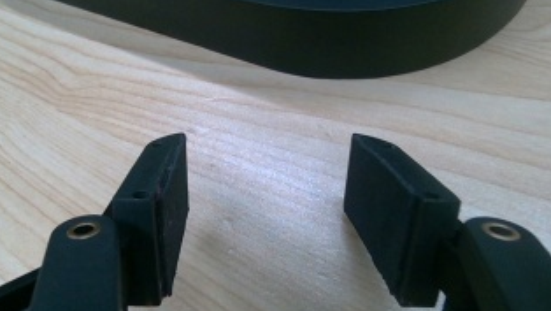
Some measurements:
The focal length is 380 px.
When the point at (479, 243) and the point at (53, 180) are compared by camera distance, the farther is the point at (53, 180).
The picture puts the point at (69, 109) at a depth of 14.3 centimetres.
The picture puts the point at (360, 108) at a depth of 13.4 centimetres.
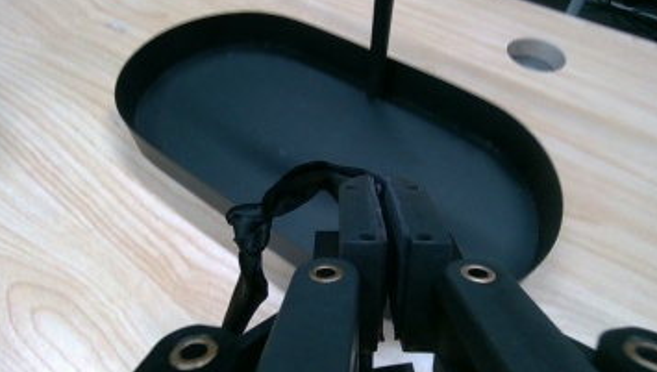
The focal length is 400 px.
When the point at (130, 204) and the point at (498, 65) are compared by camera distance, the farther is the point at (498, 65).
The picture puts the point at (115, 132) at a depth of 28.4 centimetres.
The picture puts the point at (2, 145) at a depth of 27.8 centimetres.
